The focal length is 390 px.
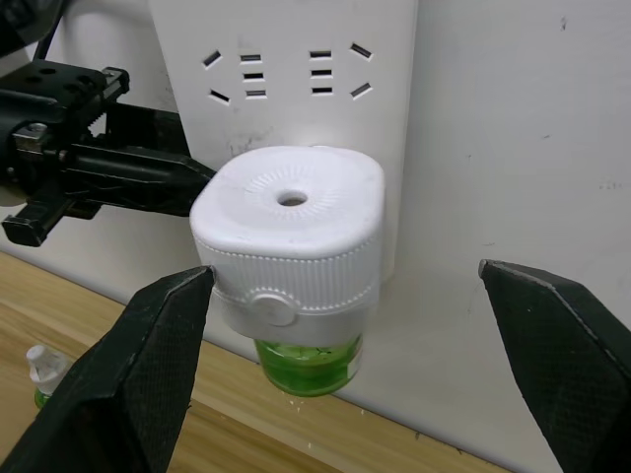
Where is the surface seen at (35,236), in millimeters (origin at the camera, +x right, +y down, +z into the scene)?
(-100, 1, 134)

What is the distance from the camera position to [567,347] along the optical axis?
6.9cm

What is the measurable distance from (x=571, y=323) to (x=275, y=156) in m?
0.10

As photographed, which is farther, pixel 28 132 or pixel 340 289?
pixel 28 132

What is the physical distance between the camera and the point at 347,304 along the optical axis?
10.8 cm

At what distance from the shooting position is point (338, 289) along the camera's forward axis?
104 millimetres

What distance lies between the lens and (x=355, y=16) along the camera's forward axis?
0.12 m

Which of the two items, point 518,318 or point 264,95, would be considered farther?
point 264,95

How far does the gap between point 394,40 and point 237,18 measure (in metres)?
0.05

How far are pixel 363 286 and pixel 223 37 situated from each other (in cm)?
9.2

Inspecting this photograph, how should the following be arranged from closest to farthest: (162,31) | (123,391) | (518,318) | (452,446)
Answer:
(123,391)
(518,318)
(162,31)
(452,446)

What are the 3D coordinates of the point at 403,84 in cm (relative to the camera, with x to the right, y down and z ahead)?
(2.9, -5.1, 13.0)

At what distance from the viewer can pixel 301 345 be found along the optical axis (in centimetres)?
11.7

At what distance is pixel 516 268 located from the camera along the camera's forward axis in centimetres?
9.3

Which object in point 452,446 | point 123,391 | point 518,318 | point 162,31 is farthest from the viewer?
point 452,446

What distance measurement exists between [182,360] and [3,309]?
46.4cm

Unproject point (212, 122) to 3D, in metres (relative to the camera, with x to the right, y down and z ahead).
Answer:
(-0.040, -0.042, 0.145)

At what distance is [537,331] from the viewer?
0.08 metres

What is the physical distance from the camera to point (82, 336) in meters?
0.39

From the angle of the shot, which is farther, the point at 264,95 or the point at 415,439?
the point at 415,439

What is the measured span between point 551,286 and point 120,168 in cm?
14.7

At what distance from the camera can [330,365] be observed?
13.5 cm
